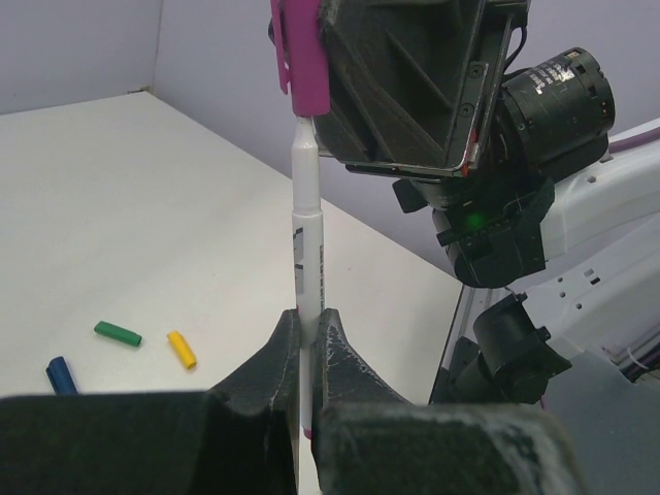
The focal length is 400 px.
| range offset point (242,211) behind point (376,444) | 57.9 cm |
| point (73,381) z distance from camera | 34.0 cm |
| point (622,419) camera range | 57.5 cm |
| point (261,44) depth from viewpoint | 70.4 cm |
